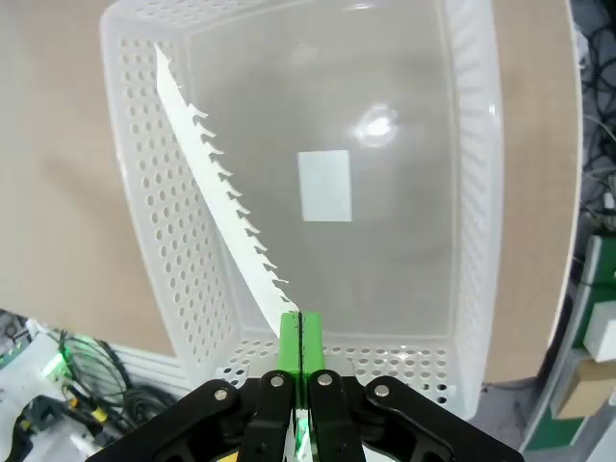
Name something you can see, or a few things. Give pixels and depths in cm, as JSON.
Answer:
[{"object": "paper", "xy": [217, 163], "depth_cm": 25.5}, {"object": "tiny white label", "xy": [324, 184], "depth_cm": 23.9}, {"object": "basket", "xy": [144, 241], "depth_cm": 20.8}]

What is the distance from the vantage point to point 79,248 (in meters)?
0.347

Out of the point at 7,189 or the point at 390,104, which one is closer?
the point at 390,104

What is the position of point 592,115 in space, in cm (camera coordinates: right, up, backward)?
(94.1, 41.5, -82.2)

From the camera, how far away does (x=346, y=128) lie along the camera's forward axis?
221mm

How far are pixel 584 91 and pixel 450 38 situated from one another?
108.8cm

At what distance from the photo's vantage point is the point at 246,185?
0.256 meters

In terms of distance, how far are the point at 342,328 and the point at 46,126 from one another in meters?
0.376

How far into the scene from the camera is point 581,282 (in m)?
0.903

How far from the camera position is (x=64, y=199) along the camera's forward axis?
0.326 metres

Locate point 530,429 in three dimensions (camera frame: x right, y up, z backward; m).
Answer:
(0.973, -0.824, -1.141)

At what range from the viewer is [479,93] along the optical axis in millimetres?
140

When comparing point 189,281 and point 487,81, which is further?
point 189,281

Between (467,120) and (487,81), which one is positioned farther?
(467,120)

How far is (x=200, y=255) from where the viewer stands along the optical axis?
0.264 m

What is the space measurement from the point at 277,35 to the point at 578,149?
21.9 centimetres

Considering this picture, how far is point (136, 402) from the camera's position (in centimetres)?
67.9

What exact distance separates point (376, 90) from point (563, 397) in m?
1.343
